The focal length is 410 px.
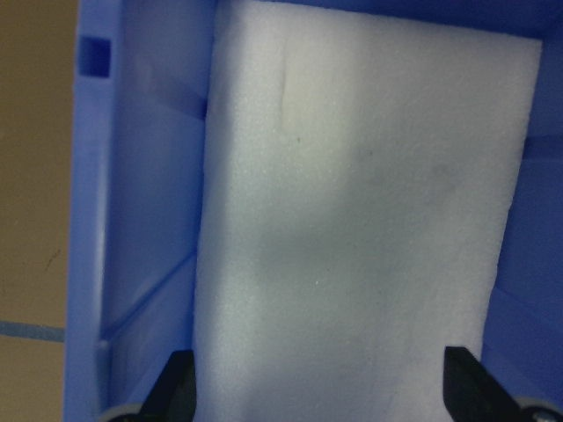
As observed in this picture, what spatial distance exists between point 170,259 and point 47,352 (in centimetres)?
14.7

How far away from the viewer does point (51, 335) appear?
0.265 meters

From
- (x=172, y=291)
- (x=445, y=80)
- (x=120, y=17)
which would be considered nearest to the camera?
(x=120, y=17)

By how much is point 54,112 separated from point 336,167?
0.572 feet

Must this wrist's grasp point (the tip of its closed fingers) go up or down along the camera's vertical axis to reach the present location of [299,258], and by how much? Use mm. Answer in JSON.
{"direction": "up", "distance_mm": 31}

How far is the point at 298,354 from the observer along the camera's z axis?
235mm

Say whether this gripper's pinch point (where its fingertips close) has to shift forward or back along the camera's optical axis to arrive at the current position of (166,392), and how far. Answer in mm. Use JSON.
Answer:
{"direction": "back", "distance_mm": 43}

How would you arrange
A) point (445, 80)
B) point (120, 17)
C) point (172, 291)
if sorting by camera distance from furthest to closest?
1. point (445, 80)
2. point (172, 291)
3. point (120, 17)

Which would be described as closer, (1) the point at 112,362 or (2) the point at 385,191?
(1) the point at 112,362

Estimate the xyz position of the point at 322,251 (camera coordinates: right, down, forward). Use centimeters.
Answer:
(2.2, 2.2, 23.0)

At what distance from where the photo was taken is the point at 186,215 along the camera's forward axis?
20.4 centimetres

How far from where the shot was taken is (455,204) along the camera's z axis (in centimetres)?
22.8

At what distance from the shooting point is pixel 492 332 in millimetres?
228

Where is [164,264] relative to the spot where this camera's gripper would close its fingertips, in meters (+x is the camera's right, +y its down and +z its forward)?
(-0.065, -0.035, 0.021)

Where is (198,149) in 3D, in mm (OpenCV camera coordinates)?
(-44, -33, 211)

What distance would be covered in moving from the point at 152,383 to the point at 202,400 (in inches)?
2.77

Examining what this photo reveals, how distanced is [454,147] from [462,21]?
0.067 metres

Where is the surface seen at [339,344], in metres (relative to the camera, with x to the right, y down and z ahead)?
(0.032, 0.076, 0.235)

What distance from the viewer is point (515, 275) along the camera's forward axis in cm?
22.1

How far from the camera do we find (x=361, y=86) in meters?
0.221

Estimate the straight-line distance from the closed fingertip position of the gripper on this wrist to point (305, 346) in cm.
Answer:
7.7

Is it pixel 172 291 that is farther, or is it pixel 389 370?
pixel 389 370

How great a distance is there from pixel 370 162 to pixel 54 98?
19.3 centimetres

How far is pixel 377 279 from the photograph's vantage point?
232mm

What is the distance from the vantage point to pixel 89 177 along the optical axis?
4.78 inches

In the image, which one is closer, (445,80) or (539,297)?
(539,297)
